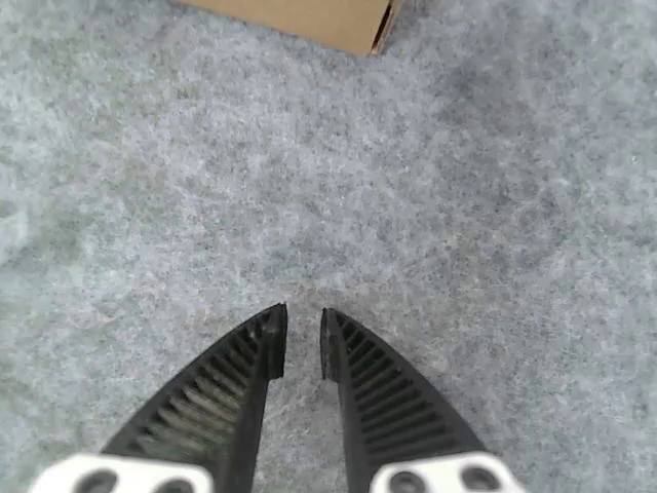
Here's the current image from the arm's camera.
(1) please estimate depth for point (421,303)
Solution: About 14.1 centimeters.
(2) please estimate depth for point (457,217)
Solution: About 14.5 centimeters.
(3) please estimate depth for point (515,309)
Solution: About 14.4 centimeters.
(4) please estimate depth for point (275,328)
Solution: About 11.5 centimeters.
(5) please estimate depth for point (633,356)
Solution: About 14.7 centimeters.
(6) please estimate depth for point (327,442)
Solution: About 13.5 centimeters.
